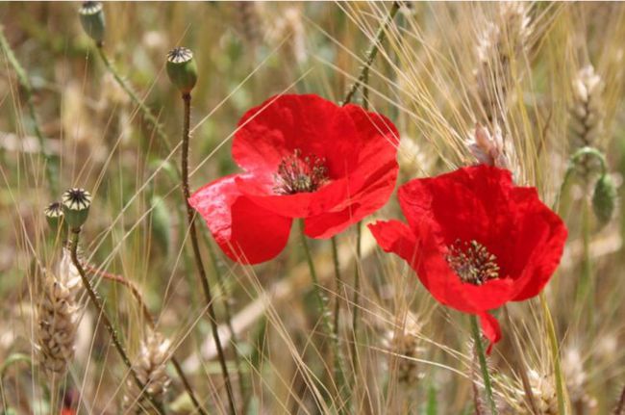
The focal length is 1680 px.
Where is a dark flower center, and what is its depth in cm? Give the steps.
Pixel: (300, 173)
Edge pixels: (274, 182), (326, 167)
Size in the image = √((326 − 274)² + (182 − 167)²) = 54 px
Real size ≈ 2.0 cm
Depth = focal length × real size / size in the image = 1680 × 2.0 / 54 = 62.2 cm
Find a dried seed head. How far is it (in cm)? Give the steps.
Pixel: (59, 317)
Edge pixels: (53, 373), (65, 249)
Size in the image = √((65 − 53)² + (373 − 249)²) = 125 px
Real size ≈ 4.4 cm
Depth = focal length × real size / size in the image = 1680 × 4.4 / 125 = 59.1 cm
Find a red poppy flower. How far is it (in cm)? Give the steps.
Pixel: (299, 174)
Edge pixels: (209, 224), (391, 124)
Size in the image = √((391 − 209)² + (224 − 124)²) = 208 px
Real size ≈ 7.4 cm
Depth = focal length × real size / size in the image = 1680 × 7.4 / 208 = 59.8 cm
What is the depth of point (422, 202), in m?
0.56
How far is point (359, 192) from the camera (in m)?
0.59
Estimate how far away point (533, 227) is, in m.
0.55
